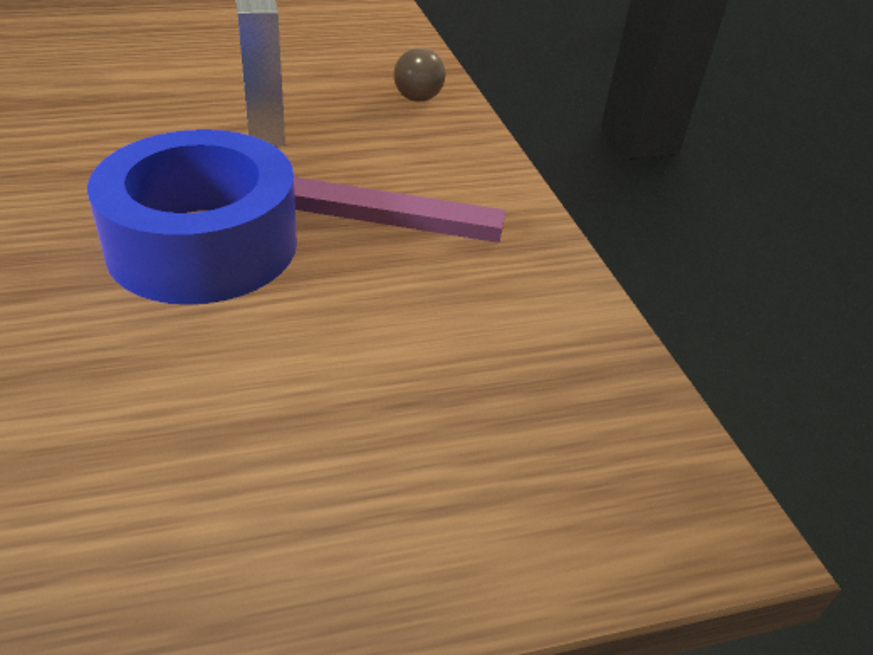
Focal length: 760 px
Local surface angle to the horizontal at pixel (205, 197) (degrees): 90
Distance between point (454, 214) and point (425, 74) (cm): 17.2
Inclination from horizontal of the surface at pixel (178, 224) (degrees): 0
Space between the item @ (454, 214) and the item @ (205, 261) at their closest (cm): 0.5
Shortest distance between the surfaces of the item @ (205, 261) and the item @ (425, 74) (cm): 17.8
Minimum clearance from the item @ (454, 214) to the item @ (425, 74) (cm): 14.6
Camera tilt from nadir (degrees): 48
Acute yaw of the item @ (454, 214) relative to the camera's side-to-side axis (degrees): 10
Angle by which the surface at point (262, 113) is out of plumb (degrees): 0
